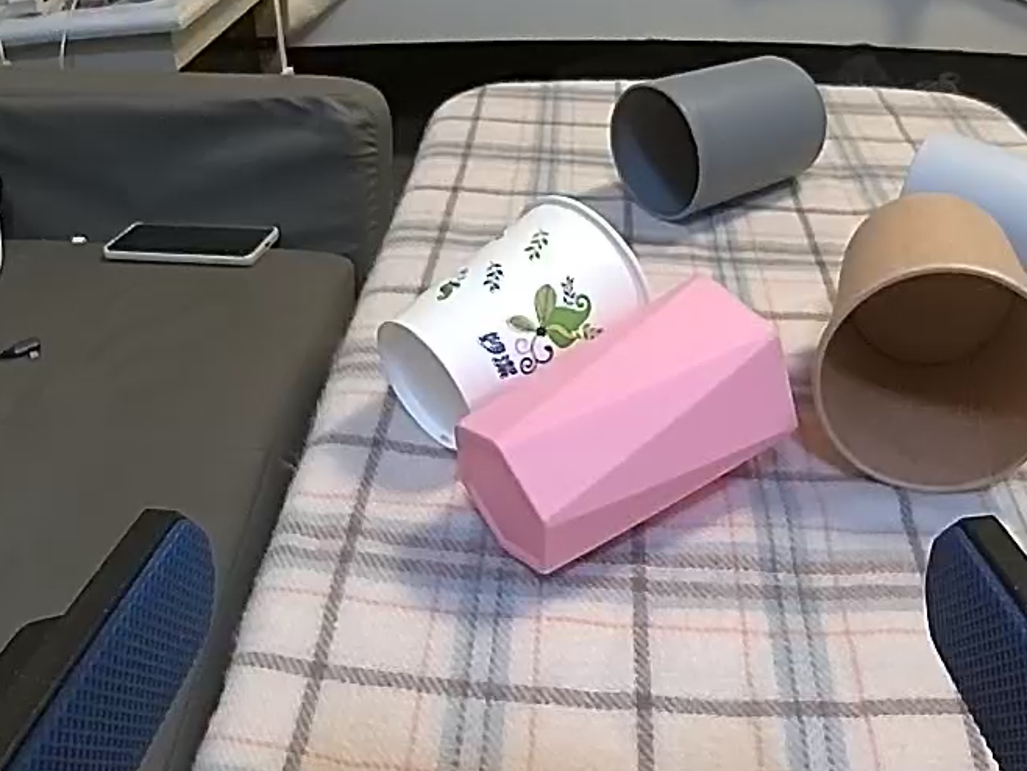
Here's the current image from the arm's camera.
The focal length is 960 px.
Question: A mislabeled point sits on the pink faceted cup located at (684, 392) although it was supposed to mark the phone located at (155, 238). Is the mistake an offset to the right or left?
(A) right
(B) left
Answer: A

Question: To pass between the grey cup located at (693, 139) and the phone without going around either, which side of the grey cup located at (693, 139) should the fingers skim past, left or right?
(A) left
(B) right
Answer: A

Question: Pushed sideways the short way to the frame's border, which border does the pink faceted cup located at (684, 392) hit, left or right?
(A) left
(B) right
Answer: B

Question: Suppose a robot must pull the brown paper cup located at (945, 364), not push it, so it ends up further off-centre in the image. Which side of the brown paper cup located at (945, 364) should the gripper hold, right or left?
(A) left
(B) right
Answer: B

Question: To bring the camera into contact with one of the pink faceted cup located at (684, 392) or the phone, which needs less travel?
(A) the phone
(B) the pink faceted cup
Answer: B

Question: In a photo editor, should I drag the brown paper cup located at (945, 364) right or left to bring it horizontally closer to the grey cup located at (693, 139)?
(A) right
(B) left
Answer: B

